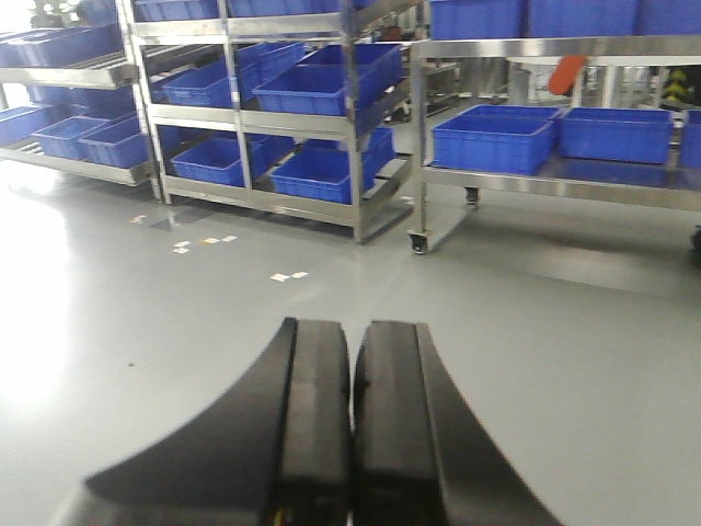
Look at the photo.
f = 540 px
Q1. From where this photo was taken, how far away is the spot at (145, 112)?
[A] 2.66 m
[B] 1.37 m
[C] 5.14 m
A1. [A] 2.66 m

Q2. Is it the spot at (502, 172) or the spot at (280, 435) that's farther from the camera?
[A] the spot at (502, 172)
[B] the spot at (280, 435)
A2. [A] the spot at (502, 172)

Q3. Along the optical axis, what's the offset from the spot at (528, 305) to the spot at (249, 250)?
[A] 0.47 m
[B] 1.03 m
A3. [A] 0.47 m

